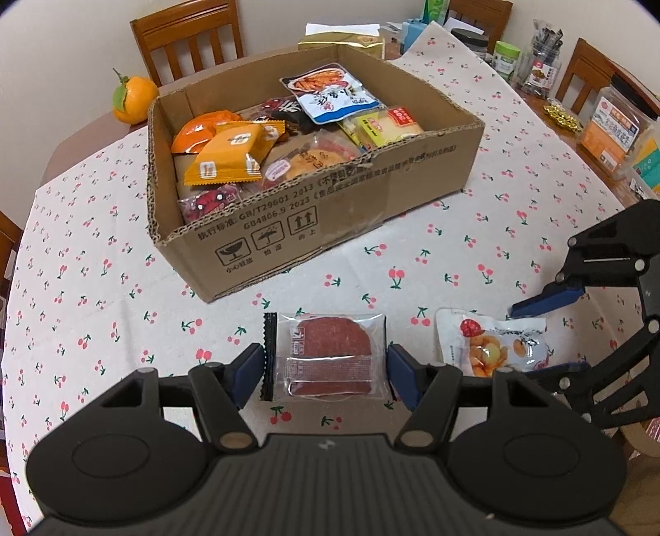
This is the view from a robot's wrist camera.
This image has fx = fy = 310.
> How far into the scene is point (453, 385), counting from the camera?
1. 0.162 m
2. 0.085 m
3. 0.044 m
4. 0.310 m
2. 0.085 m
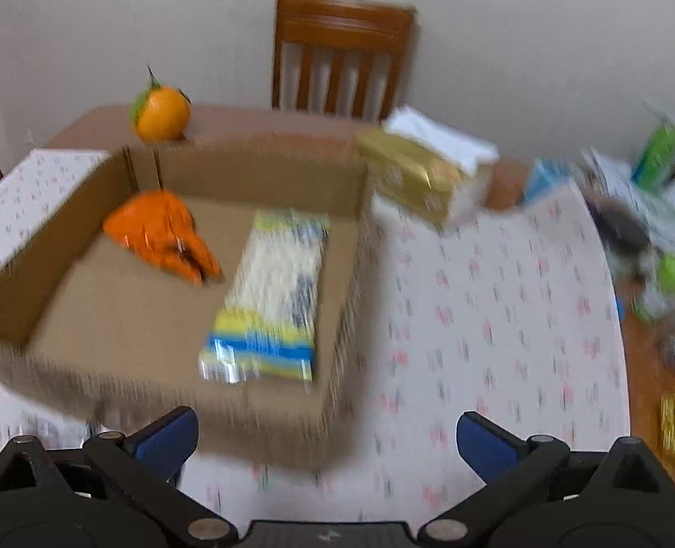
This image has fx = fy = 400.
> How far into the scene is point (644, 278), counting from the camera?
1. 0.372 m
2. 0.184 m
1. 0.372 m
